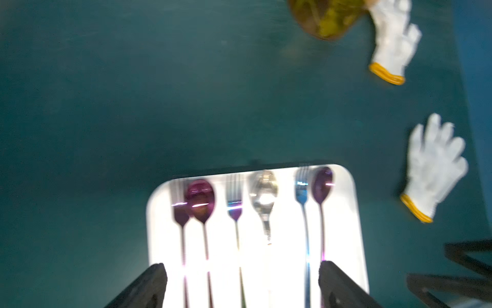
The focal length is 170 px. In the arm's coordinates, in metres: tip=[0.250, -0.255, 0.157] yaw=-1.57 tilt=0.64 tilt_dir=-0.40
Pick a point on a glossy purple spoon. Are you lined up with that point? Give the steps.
Glossy purple spoon: at (200, 196)
Spot straight below the gripper: (213, 216)
Offset right in the picture ≈ -0.019 m
Offset up in the picture ≈ 0.027 m
Picture right, in the arm's axes = (cos(yaw), sin(yaw)) = (cos(-1.57), sin(-1.57)) = (0.001, -1.000)
Picture up, in the arm's axes = (-sin(yaw), cos(yaw)) = (1.000, 0.001)
Move = offset right × picture right + offset up × picture up = -0.019 × (0.001, -1.000) + 0.027 × (1.000, 0.001) = (0.027, 0.019) m
Target = tip + move = (0.250, -0.255) + (0.027, 0.019) = (0.277, -0.236) m
Length of the move = √(0.027² + 0.019²) = 0.033 m
Lined up (within 0.02 m)? 0.033 ≥ 0.02, so no
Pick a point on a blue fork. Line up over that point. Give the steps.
Blue fork: at (303, 171)
Spot straight below the gripper: (213, 216)
Offset right in the picture ≈ 0.139 m
Offset up in the picture ≈ 0.059 m
Picture right, in the arm's axes = (cos(yaw), sin(yaw)) = (cos(-1.57), sin(-1.57)) = (0.001, -1.000)
Picture up, in the arm's axes = (-sin(yaw), cos(yaw)) = (1.000, 0.001)
Move = offset right × picture right + offset up × picture up = 0.139 × (0.001, -1.000) + 0.059 × (1.000, 0.001) = (0.059, -0.139) m
Target = tip + move = (0.250, -0.255) + (0.059, -0.139) = (0.309, -0.394) m
Length of the move = √(0.059² + (-0.139)²) = 0.151 m
Lined up already (within 0.02 m)? 0.151 ≥ 0.02, so no
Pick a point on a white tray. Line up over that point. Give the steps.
White tray: at (344, 247)
Spot straight below the gripper: (213, 216)
Offset right in the picture ≈ 0.212 m
Offset up in the picture ≈ -0.055 m
Picture right, in the arm's axes = (cos(yaw), sin(yaw)) = (cos(-1.57), sin(-1.57)) = (0.001, -1.000)
Picture up, in the arm's axes = (-sin(yaw), cos(yaw)) = (1.000, 0.001)
Move = offset right × picture right + offset up × picture up = 0.212 × (0.001, -1.000) + (-0.055) × (1.000, 0.001) = (-0.055, -0.212) m
Target = tip + move = (0.250, -0.255) + (-0.055, -0.212) = (0.195, -0.467) m
Length of the move = √((-0.055)² + (-0.212)²) = 0.219 m
Lined up already (within 0.02 m)? 0.219 ≥ 0.02, so no
